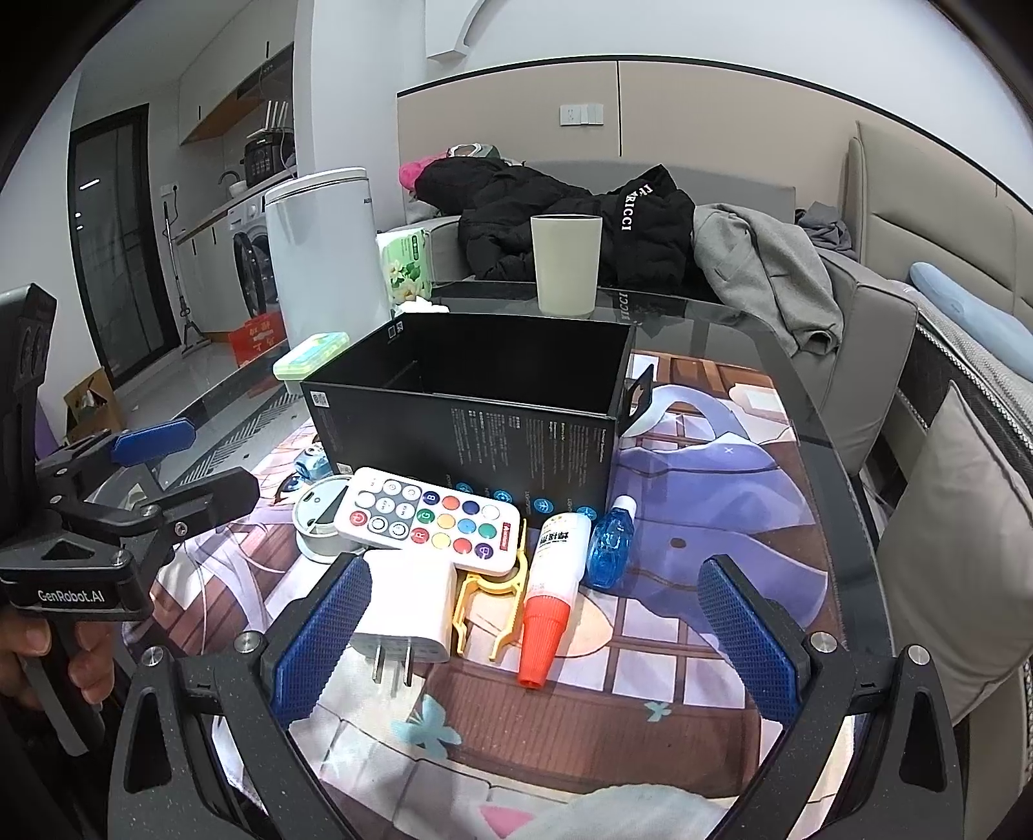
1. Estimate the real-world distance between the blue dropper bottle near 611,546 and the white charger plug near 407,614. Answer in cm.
~8.7 cm
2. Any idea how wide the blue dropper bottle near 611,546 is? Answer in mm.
~18 mm
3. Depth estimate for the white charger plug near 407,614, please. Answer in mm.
~137 mm
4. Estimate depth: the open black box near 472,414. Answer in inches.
~6.8 in
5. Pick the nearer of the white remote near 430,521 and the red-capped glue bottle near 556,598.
the red-capped glue bottle
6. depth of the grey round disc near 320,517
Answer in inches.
~7.5 in
